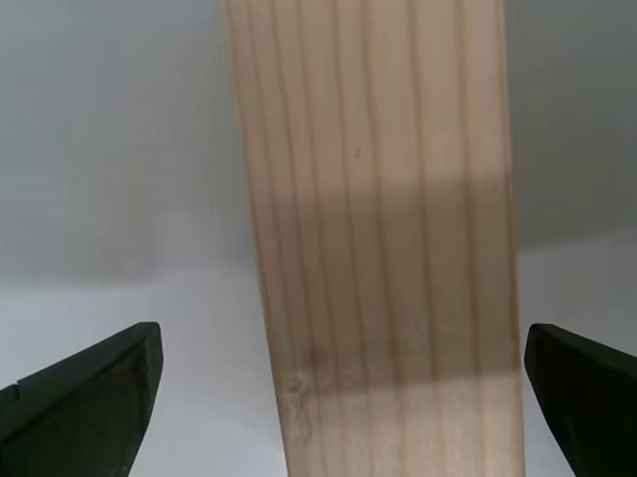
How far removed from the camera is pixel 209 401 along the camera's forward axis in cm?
13.6

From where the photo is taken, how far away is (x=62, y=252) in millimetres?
125

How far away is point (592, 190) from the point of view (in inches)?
5.58

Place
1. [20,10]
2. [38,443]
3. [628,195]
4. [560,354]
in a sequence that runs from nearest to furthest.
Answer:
[38,443] < [560,354] < [20,10] < [628,195]

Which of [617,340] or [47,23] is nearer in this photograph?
[47,23]

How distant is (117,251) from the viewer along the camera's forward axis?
0.415 ft

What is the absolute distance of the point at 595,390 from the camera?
3.35 inches

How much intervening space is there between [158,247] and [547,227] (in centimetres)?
10.7

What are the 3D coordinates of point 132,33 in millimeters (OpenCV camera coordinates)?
(-45, -49, 119)

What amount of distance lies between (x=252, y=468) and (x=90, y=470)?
2.89 inches

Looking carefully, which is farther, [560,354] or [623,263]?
[623,263]

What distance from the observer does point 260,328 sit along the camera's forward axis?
0.132 meters

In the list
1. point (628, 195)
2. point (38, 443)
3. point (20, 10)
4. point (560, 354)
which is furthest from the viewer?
point (628, 195)

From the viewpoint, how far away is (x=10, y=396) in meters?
0.068

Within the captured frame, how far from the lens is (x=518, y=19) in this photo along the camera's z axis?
13.2cm

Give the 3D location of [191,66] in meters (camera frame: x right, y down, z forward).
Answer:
(-0.031, -0.042, 0.122)

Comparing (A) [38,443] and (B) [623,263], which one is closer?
(A) [38,443]

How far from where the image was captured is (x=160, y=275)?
0.422 ft

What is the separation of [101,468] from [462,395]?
0.203 feet

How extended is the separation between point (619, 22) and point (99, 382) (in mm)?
150

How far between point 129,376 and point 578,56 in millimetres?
134

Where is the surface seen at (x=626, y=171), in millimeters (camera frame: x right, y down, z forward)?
(85, -18, 142)
